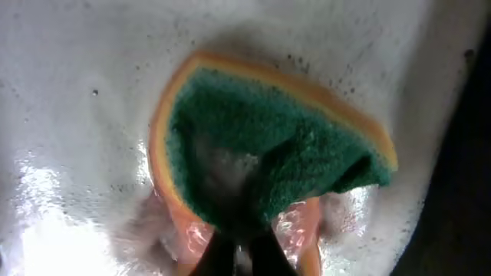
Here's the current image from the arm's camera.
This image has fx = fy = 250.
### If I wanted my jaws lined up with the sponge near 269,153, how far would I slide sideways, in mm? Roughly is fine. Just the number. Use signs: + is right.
+8

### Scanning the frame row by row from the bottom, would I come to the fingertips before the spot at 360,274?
no

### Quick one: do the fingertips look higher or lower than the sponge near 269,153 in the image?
lower

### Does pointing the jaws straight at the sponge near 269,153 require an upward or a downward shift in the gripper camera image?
up

